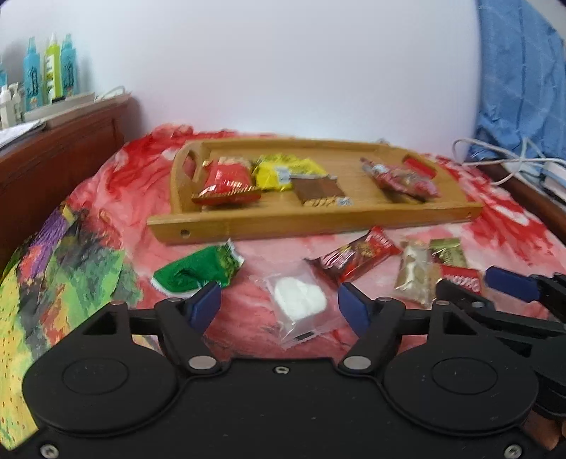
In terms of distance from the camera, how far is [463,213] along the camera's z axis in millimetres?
266

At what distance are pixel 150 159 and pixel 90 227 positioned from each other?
216mm

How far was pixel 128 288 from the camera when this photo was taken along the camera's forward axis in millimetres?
170

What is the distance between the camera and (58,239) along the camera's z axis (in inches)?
8.44

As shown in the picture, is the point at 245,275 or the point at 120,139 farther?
the point at 120,139

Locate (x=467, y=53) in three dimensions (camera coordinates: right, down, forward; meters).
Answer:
(0.521, -0.476, 0.482)

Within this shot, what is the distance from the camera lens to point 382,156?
446 millimetres

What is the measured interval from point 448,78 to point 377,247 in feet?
2.139

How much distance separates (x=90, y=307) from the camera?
6.00 inches

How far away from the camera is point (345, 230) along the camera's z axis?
0.240m

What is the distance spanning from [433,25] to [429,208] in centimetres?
59.4

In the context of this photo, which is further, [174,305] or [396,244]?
[396,244]

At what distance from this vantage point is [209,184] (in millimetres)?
238

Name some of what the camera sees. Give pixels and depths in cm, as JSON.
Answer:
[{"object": "green packet", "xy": [198, 272], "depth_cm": 16.6}, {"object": "white snack", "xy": [301, 300], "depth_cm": 15.4}, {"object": "wooden tray", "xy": [283, 226], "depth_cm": 22.3}, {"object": "long red-brown wafer packet", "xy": [357, 259], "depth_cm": 19.4}]

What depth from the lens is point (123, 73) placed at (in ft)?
1.669

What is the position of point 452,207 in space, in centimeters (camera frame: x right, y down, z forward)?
(19.4, -1.8, 25.5)

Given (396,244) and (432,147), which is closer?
(396,244)

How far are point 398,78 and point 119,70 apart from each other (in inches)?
28.24
